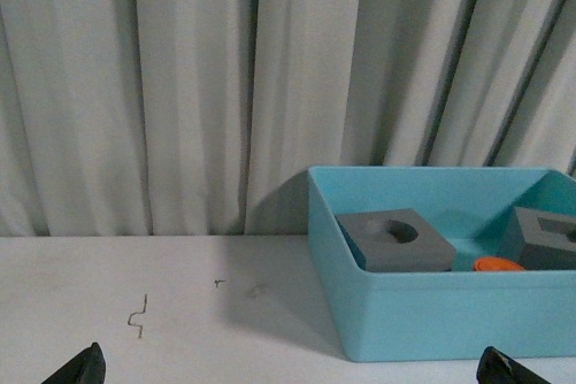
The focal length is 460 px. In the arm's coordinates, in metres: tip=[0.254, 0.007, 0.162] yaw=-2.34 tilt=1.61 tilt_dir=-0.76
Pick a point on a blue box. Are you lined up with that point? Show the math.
Blue box: pixel (451, 314)
Going straight down, the gripper lands: below the image
Gap right in the image: about 0.174 m
Gap up in the image: about 0.237 m
Image right, in the arm's axes = (cos(yaw), sin(yaw)) = (cos(-2.34), sin(-2.34)) = (-0.696, -0.718)
Image up, in the arm's axes = (-sin(yaw), cos(yaw)) = (0.718, -0.696)
Move = gap right * image right + gap up * image up = 0.174 * (-0.696, -0.718) + 0.237 * (0.718, -0.696) = (0.049, -0.290) m
Goal = tip + move = (0.254, 0.007) + (0.049, -0.290) = (0.303, -0.283) m
Length of the move = sqrt(0.049^2 + (-0.290)^2) = 0.294 m
Lined up (within 0.02 m)? 0.294 >= 0.02, so no
